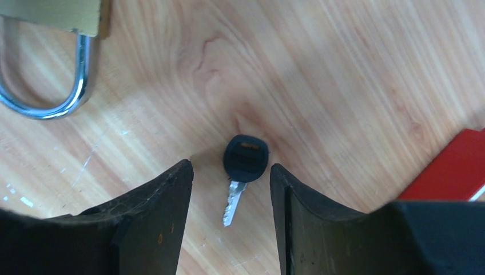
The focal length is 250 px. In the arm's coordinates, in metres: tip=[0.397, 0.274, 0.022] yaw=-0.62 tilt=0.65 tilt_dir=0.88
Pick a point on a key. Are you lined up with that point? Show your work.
Key: pixel (245, 166)
Where the gripper would land if lowered vertically: (230, 165)
Offset right in the image ≈ 0.009 m
Offset up in the image ≈ 0.001 m
Image right, in the arm's axes = (cos(yaw), sin(yaw)) = (cos(-0.62), sin(-0.62)) = (0.814, -0.581)
Image up, in the arm's axes = (-sin(yaw), cos(yaw)) = (0.581, 0.814)
Move = offset right × image right + offset up × image up = 0.009 × (0.814, -0.581) + 0.001 × (0.581, 0.814) = (0.008, -0.004) m
Target = tip + move = (0.397, 0.274) + (0.008, -0.004) = (0.405, 0.270) m
Length of the move = √(0.008² + (-0.004)²) = 0.009 m
Lined up (within 0.02 m)? 0.009 < 0.02, so yes
